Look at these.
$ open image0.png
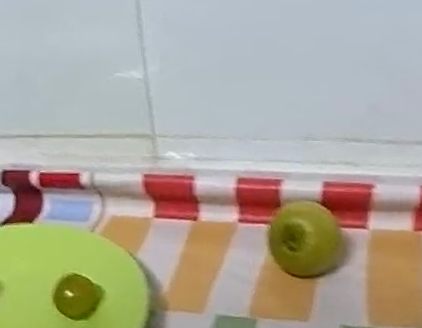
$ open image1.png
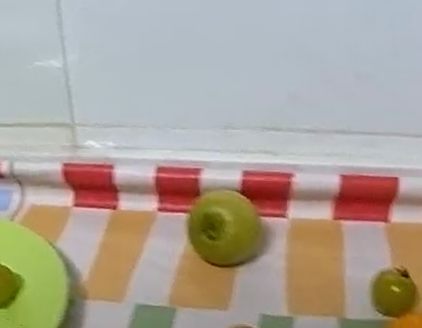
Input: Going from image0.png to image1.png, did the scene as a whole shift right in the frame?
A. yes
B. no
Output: B.
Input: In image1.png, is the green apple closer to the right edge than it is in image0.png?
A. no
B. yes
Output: A.
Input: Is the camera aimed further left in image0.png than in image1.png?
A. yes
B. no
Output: A.
